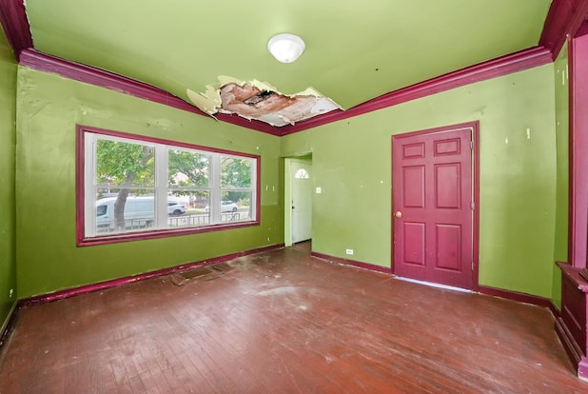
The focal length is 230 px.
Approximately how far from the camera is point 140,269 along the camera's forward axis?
334 centimetres

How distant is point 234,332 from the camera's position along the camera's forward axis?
6.83 ft

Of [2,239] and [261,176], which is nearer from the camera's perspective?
[2,239]

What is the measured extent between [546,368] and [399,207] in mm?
2125

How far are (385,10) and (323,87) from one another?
1.34 metres

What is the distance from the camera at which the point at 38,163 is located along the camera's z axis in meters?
2.65

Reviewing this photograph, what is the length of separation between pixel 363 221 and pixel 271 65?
2671mm

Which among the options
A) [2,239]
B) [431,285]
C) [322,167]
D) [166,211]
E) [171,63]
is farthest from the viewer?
[322,167]

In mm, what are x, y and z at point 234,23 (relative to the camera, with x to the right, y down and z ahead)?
(-509, -1493, 2001)

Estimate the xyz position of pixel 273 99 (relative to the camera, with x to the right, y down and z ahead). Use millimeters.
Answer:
(-309, -1492, 3560)

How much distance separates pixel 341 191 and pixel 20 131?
415 centimetres

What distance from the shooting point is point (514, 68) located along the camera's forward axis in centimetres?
253

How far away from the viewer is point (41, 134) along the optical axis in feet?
8.72

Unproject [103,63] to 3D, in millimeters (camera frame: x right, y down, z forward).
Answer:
(-2177, -1529, 2692)

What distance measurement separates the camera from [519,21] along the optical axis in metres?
1.99

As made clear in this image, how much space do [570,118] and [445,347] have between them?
2134 millimetres

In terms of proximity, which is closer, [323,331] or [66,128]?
[323,331]

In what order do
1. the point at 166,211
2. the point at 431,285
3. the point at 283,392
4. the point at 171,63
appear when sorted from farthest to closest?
the point at 166,211, the point at 431,285, the point at 171,63, the point at 283,392

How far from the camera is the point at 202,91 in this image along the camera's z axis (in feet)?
10.7

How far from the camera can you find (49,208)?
2714mm

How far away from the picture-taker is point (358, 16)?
191 cm

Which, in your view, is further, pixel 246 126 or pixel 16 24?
pixel 246 126

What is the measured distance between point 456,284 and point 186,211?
4.07 meters
